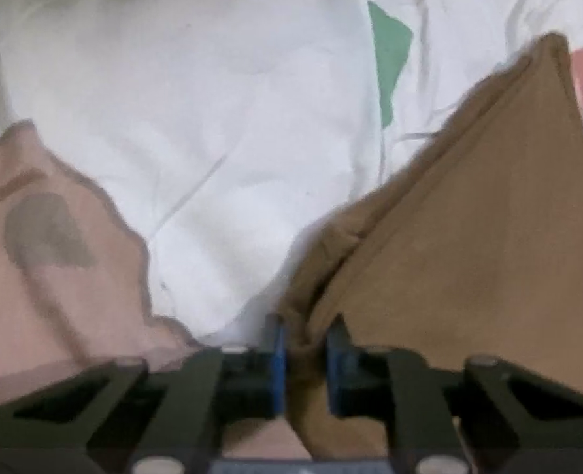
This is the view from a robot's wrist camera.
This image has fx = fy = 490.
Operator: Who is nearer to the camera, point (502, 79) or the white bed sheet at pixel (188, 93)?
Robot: the white bed sheet at pixel (188, 93)
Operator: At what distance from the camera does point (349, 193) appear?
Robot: 0.191 meters
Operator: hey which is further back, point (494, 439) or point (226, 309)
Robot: point (226, 309)
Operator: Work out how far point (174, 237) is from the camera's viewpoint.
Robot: 0.148 meters
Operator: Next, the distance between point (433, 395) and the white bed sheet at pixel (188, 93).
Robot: 0.123 meters
